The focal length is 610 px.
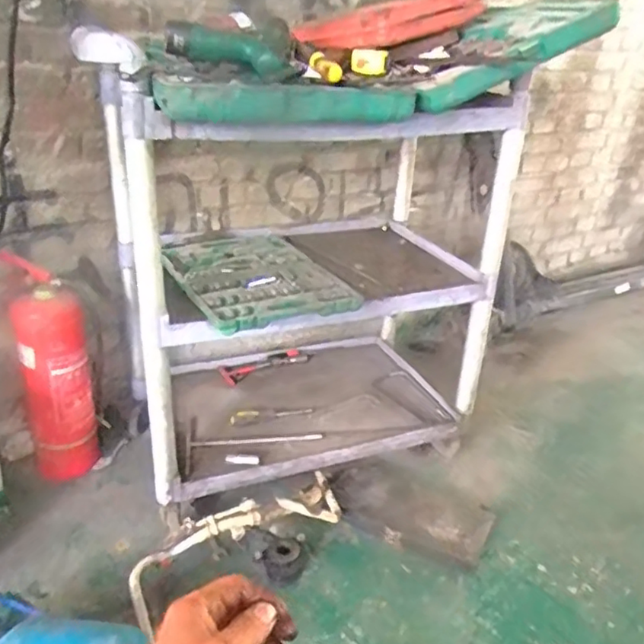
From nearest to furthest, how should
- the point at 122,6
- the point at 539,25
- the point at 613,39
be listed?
the point at 539,25
the point at 122,6
the point at 613,39

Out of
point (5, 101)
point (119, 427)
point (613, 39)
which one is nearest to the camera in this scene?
point (5, 101)

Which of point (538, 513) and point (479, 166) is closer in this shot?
point (538, 513)

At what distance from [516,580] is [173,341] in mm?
755

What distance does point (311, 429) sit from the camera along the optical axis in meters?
1.298

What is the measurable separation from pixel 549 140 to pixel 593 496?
1062 millimetres

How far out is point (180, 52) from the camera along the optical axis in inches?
36.49

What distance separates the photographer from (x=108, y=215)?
1273 millimetres

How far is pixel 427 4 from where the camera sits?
96.9 centimetres

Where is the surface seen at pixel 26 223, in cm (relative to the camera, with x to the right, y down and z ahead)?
(-58.9, -19.6, 121.3)

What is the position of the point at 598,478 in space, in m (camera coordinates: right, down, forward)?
(0.618, 0.349, 1.359)

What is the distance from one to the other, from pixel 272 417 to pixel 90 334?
422mm

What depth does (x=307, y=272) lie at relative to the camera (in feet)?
3.832

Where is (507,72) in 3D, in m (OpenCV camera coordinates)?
(0.269, -0.362, 0.884)

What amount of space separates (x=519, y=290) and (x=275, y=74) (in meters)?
1.097

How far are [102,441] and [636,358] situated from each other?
4.914ft

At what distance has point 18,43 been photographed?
1.038 metres

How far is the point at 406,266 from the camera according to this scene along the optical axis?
1.247m

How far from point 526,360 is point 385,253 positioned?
0.711 metres

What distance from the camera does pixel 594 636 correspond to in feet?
3.381

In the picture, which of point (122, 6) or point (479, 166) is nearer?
point (122, 6)

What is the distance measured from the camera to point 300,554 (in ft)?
3.753

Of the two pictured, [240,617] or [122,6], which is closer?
[240,617]
